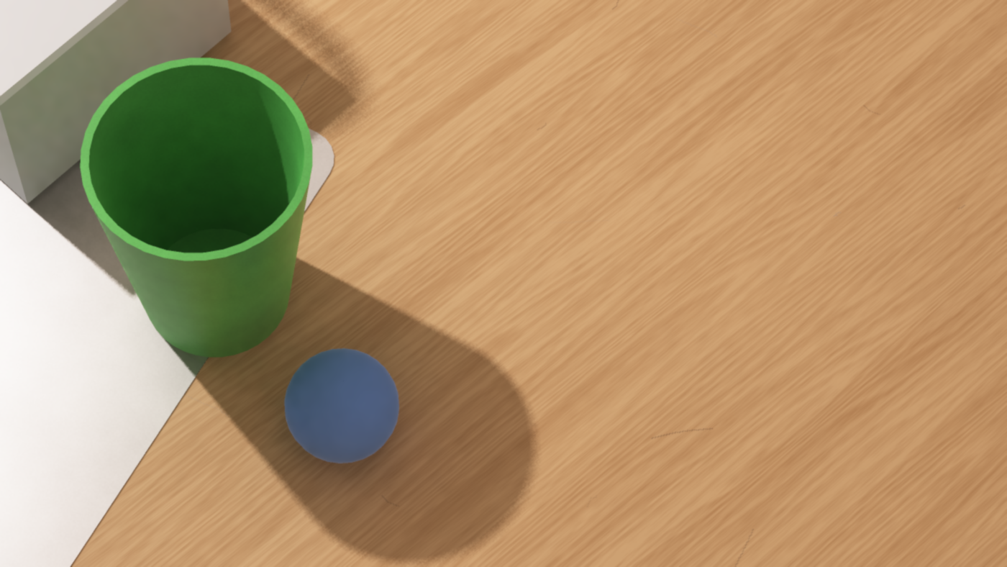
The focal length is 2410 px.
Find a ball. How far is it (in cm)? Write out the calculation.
Location: (342, 405)
Edges: (301, 365), (381, 445)
Size in pixels = sqrt((381 - 301)**2 + (445 - 365)**2) = 113 px
Physical size ~ 4.2 cm
Distance = focal length * physical size / size in pixels = 2410 * 4.2 / 113 = 89.6 cm
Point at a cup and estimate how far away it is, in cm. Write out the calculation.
Location: (202, 193)
Edges: (115, 251), (312, 150)
Size in pixels = sqrt((312 - 115)**2 + (251 - 150)**2) = 221 px
Physical size ~ 7.7 cm
Distance = focal length * physical size / size in pixels = 2410 * 7.7 / 221 = 84.0 cm
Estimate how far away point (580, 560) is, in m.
0.899
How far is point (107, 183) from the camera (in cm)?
86.6
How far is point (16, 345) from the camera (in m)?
0.926
